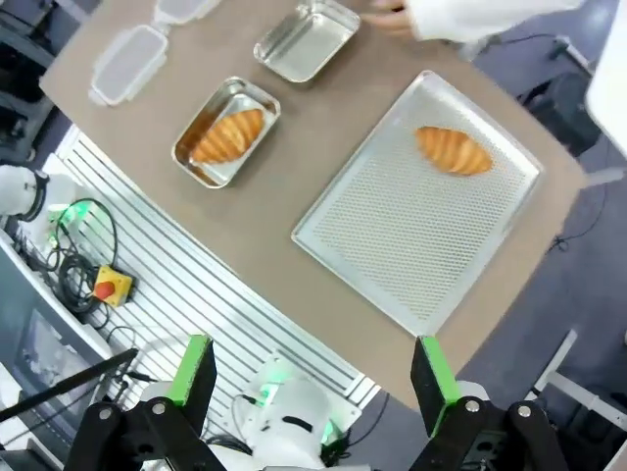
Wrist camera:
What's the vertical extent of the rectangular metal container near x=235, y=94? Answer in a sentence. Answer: The rectangular metal container near x=235, y=94 stands 0.045 m high.
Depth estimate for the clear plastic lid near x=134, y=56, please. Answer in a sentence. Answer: Seen from the camera, the clear plastic lid near x=134, y=56 lies at a depth of 0.640 m.
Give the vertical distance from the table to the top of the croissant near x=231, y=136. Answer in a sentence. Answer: The top of the croissant near x=231, y=136 is 0.045 m above the table.
